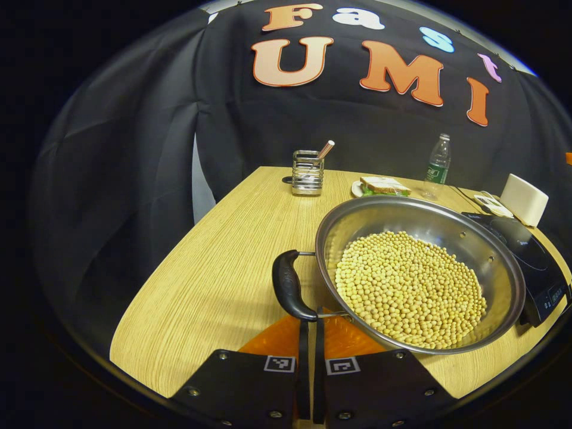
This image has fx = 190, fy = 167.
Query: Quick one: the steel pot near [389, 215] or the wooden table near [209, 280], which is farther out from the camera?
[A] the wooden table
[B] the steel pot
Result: B
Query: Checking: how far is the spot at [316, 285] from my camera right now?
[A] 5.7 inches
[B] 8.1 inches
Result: B
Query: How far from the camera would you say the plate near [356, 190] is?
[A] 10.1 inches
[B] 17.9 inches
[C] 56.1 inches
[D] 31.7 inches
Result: B
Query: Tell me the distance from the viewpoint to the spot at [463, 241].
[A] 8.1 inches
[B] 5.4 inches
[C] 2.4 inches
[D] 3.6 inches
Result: A
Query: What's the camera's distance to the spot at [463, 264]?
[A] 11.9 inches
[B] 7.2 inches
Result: B
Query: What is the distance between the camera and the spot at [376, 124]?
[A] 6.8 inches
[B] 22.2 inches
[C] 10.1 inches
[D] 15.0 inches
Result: B
